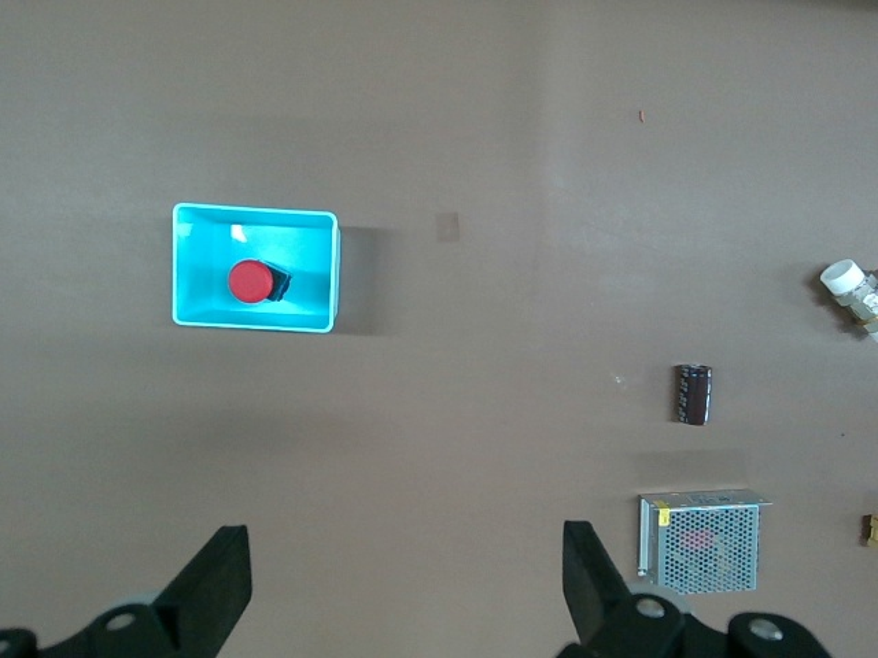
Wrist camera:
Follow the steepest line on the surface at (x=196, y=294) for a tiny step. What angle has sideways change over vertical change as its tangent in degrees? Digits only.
7
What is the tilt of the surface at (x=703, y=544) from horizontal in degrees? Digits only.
3
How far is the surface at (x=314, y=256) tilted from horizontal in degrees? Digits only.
1
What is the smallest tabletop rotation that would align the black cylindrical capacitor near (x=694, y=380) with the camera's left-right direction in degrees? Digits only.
88
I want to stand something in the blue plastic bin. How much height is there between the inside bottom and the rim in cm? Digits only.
7.0
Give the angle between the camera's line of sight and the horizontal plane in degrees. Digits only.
84
